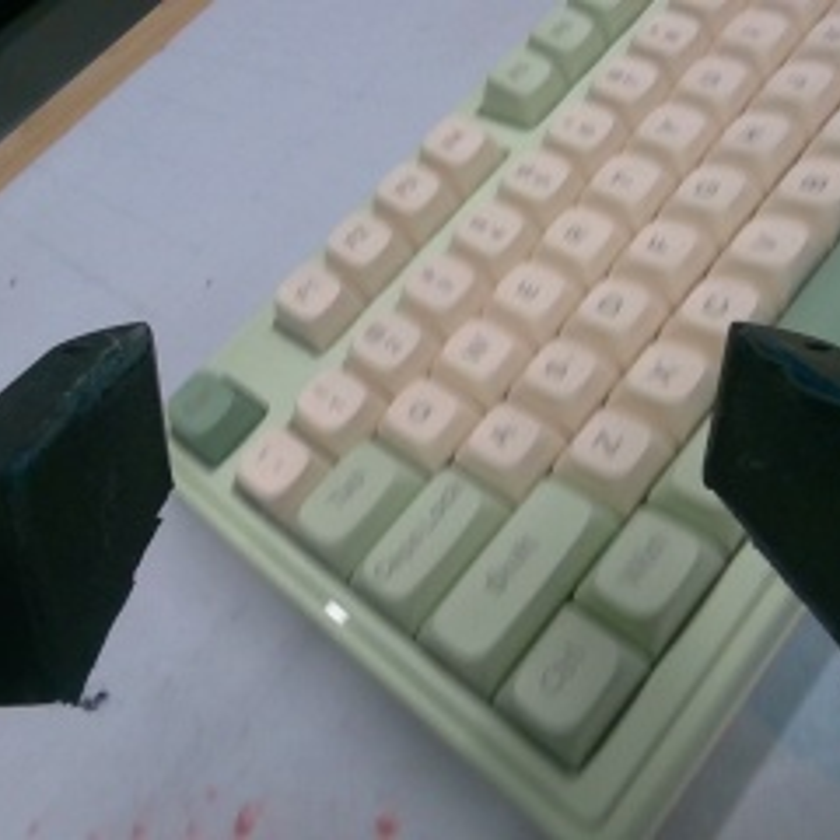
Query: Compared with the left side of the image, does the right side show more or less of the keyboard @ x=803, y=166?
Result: More.
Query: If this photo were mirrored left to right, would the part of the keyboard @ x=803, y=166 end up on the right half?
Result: No.
